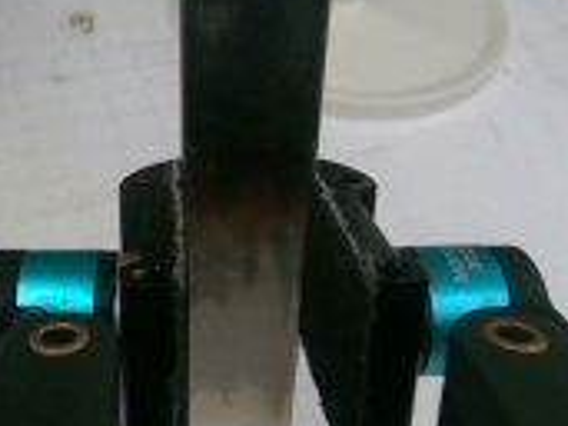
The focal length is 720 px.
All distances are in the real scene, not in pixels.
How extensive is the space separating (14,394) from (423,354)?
45mm

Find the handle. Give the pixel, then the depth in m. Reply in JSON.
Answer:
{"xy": [257, 131], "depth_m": 0.079}

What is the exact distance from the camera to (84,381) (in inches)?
2.51

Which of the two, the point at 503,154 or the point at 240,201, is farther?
the point at 503,154

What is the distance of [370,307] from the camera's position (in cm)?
8.1

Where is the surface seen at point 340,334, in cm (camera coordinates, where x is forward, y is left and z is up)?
(8.8, -0.6, -1.4)

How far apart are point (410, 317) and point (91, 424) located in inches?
1.48

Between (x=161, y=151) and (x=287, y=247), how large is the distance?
0.30 meters

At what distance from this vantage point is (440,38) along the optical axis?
45.6cm

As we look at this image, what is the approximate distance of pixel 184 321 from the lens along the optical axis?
0.08m

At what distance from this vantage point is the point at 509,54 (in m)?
0.48

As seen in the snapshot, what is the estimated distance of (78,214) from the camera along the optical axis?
1.125ft

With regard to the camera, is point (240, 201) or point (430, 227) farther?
point (430, 227)

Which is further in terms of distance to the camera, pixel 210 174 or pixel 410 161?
pixel 410 161

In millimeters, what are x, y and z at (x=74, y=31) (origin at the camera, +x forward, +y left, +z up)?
(429, 129, 112)

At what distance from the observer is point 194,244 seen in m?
0.08

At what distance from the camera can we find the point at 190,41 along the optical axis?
0.245ft

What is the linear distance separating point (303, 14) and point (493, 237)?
1.052 feet
